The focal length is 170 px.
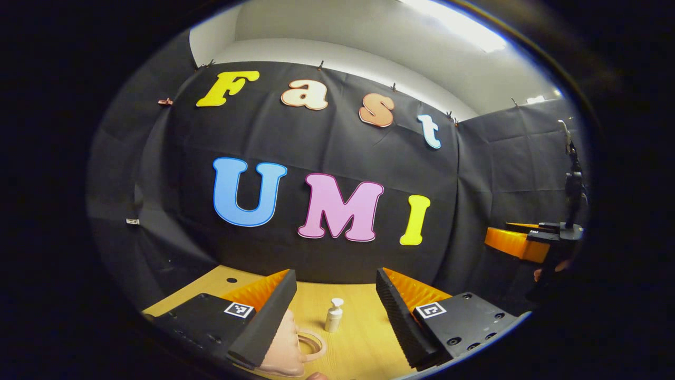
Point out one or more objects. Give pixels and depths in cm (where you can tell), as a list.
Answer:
- upright pump bottle [333, 314]: 34.8 cm
- pink suitcase [285, 338]
- bench [364, 338]

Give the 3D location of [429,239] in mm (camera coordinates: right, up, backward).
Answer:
(529, -296, -829)

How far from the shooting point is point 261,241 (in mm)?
639

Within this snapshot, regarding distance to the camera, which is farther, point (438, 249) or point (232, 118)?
point (438, 249)

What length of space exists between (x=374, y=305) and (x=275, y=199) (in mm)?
651

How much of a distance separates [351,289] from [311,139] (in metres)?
0.80

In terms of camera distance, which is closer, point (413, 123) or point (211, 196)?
point (211, 196)

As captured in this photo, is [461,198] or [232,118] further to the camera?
[461,198]

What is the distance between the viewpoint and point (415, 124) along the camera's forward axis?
82.5cm

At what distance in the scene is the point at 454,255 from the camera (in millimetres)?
832

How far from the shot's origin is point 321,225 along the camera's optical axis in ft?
2.24

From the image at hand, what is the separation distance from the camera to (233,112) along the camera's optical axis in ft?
1.92

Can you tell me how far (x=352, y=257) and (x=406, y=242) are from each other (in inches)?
11.87

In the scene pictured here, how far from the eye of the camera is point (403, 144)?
2.616ft

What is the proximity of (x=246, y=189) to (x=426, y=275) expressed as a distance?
44.17 inches

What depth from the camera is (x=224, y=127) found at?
0.58m

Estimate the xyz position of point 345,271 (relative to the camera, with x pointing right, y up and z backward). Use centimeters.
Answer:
(3.9, -41.7, -71.9)

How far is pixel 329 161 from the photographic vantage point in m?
0.69
